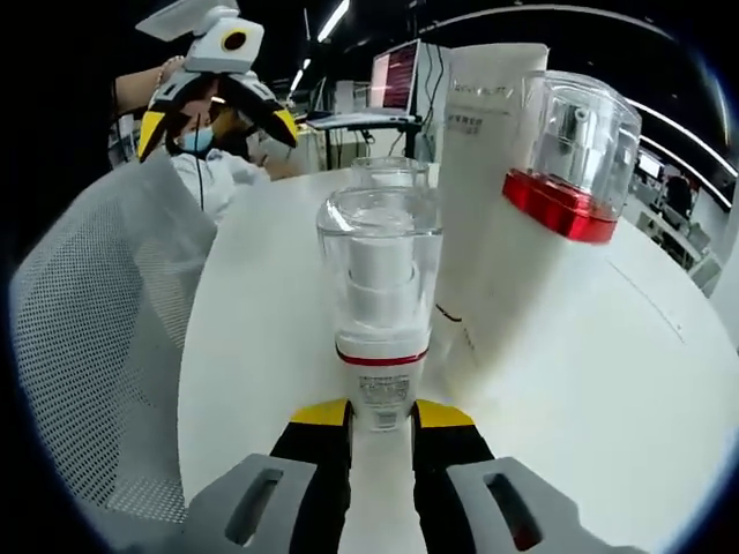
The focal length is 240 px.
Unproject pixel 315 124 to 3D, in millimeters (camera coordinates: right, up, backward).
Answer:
(-177, 426, -509)

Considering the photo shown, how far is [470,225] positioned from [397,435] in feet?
0.394

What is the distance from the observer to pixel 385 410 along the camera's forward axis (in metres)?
0.093

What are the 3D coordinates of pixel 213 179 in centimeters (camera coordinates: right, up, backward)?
(-58.4, 37.1, -61.6)

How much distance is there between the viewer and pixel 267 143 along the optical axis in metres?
1.510

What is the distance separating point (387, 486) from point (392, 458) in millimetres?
17

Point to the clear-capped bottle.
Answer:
(379, 317)

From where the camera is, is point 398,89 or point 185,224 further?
point 398,89

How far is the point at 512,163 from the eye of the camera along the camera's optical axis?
7.9 centimetres

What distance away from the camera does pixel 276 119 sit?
18.3 cm

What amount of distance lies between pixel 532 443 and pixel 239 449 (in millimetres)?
181

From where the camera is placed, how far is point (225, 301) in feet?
0.645

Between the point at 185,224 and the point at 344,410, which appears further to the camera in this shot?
the point at 185,224

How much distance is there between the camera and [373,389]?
83 millimetres

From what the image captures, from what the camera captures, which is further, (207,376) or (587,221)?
(207,376)

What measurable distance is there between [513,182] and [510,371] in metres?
0.083

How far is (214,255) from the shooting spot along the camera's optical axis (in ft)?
0.842

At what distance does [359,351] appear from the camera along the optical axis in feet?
0.237
